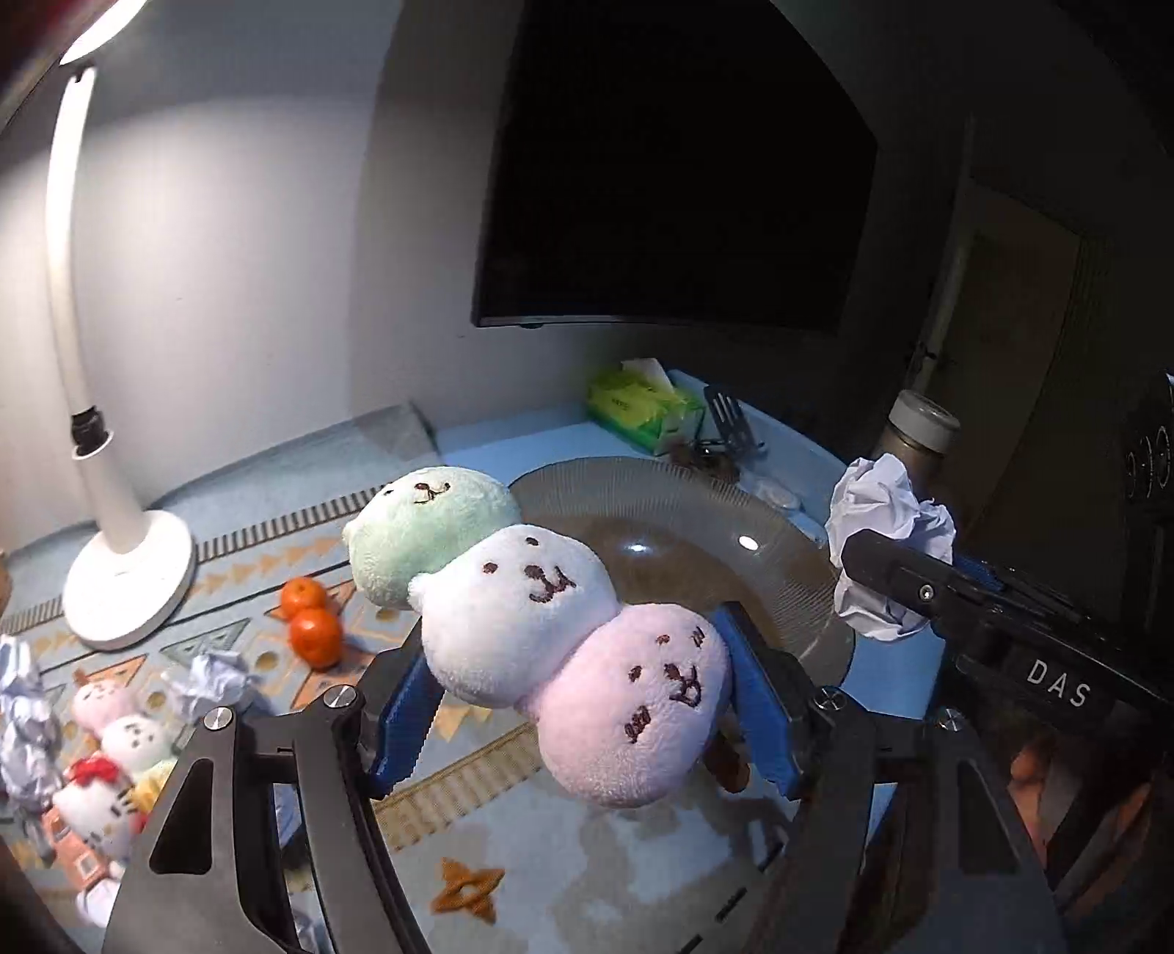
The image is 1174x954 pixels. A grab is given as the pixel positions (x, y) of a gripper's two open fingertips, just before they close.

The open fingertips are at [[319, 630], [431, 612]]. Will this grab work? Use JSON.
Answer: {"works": false, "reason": "finger_hits_object"}

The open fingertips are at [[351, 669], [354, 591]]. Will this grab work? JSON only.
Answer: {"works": false, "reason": "slips"}

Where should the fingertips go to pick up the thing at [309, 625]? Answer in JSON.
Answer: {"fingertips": [[266, 659], [379, 639]]}

